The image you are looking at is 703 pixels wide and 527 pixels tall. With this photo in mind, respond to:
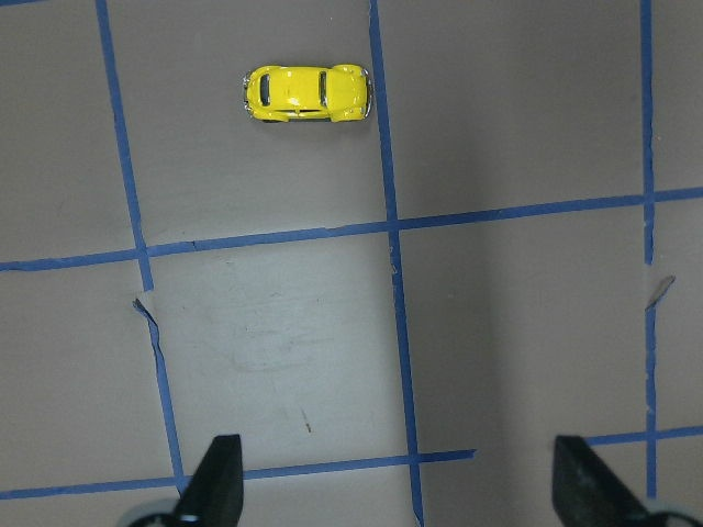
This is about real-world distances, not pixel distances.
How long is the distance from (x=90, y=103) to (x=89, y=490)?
0.389 metres

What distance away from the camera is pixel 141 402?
51.3 centimetres

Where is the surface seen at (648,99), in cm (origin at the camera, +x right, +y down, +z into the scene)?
(26.7, -15.1, 46.2)

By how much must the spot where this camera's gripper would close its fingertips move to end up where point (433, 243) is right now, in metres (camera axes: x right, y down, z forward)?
(0.063, -0.079, 0.324)

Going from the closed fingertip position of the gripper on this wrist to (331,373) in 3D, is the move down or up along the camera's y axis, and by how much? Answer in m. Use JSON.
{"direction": "down", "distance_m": 0.050}

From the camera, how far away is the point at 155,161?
475 mm

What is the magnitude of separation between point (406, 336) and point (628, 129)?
281mm

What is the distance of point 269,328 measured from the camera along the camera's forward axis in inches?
19.66

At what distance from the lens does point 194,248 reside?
1.600 feet

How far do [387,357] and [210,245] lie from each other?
0.667 feet

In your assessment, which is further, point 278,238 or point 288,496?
point 288,496

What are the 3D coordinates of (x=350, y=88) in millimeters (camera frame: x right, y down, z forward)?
(-3, -153, 441)

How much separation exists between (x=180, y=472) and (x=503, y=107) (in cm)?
48.1

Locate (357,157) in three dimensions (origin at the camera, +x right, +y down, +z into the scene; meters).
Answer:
(0.003, -0.101, 0.474)

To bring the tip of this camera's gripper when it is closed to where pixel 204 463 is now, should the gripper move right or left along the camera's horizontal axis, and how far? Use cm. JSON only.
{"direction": "left", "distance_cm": 5.0}

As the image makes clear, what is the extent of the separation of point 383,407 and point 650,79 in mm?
395

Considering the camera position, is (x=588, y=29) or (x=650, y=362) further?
(x=650, y=362)

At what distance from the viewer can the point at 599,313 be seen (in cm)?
49.3

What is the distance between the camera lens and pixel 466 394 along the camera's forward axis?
508mm

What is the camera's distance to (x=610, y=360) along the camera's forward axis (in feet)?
1.643

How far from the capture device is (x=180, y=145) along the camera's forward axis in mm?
473

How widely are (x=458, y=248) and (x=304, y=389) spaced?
206mm

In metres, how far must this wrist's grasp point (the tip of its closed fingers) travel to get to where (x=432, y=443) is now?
0.383

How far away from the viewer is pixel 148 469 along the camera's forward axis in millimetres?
524
